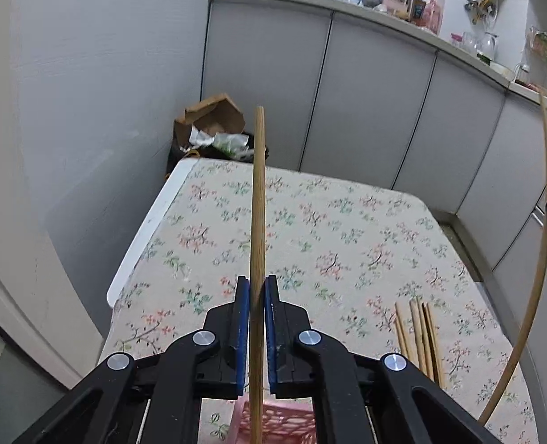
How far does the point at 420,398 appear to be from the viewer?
0.056 metres

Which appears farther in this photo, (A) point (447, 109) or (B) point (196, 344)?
(A) point (447, 109)

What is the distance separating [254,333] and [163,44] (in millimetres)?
641

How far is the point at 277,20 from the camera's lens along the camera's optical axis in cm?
70.8

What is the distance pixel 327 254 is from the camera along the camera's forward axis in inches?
16.41

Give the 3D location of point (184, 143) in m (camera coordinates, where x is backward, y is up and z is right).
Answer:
(-0.717, 0.220, -0.248)

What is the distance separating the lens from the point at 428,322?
33.6 centimetres

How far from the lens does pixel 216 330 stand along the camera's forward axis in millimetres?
89

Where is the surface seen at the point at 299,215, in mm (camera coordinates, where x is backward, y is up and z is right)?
(-481, 12, 46)

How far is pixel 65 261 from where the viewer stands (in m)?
0.331

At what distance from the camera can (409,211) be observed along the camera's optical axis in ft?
1.844

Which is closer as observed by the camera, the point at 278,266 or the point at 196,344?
the point at 196,344

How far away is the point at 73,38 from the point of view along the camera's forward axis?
0.751 ft

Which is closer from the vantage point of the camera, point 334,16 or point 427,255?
point 427,255

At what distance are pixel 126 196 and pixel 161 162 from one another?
7.76 inches

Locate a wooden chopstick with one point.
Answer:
(257, 203)

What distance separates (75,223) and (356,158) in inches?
36.80

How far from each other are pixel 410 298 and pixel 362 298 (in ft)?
0.282
